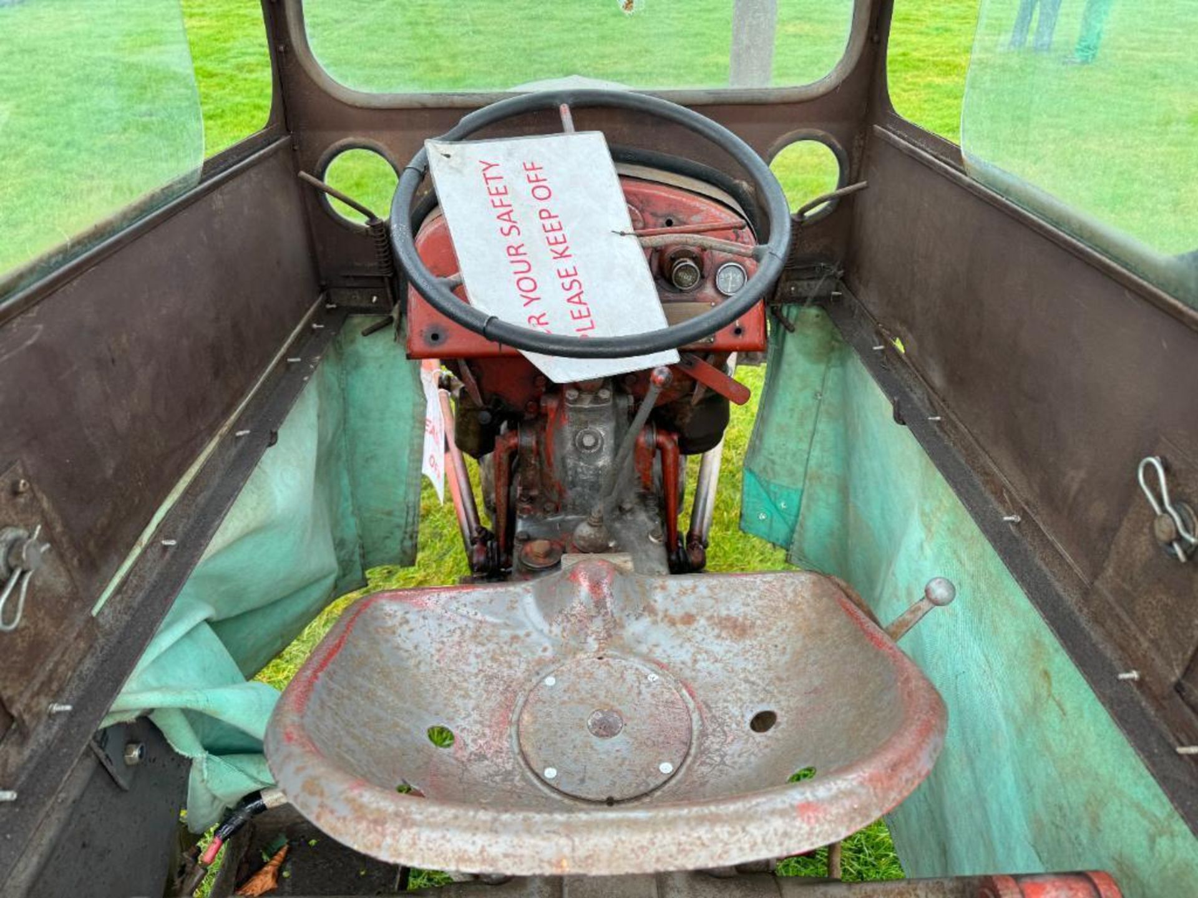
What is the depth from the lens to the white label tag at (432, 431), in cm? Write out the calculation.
Opposite edges: (437, 360), (440, 502)
True size parallel to the image plane ≈ 32.7 cm
Size in pixels = √((440 − 437)² + (502 − 360)²) = 142 px
Focal length ≈ 870 px
Distance from the camera = focal length × true size / size in pixels = 870 × 32.7 / 142 = 200.3 cm
